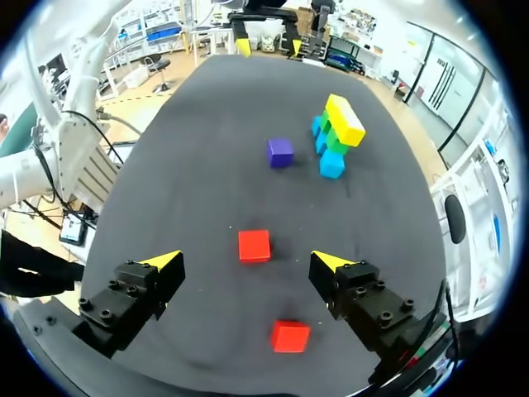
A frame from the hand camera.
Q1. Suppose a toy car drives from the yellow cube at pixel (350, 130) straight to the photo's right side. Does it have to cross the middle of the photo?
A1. No.

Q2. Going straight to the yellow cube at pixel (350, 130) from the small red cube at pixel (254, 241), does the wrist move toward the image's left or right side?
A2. Right.

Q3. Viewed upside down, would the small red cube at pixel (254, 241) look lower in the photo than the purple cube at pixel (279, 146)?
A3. No.

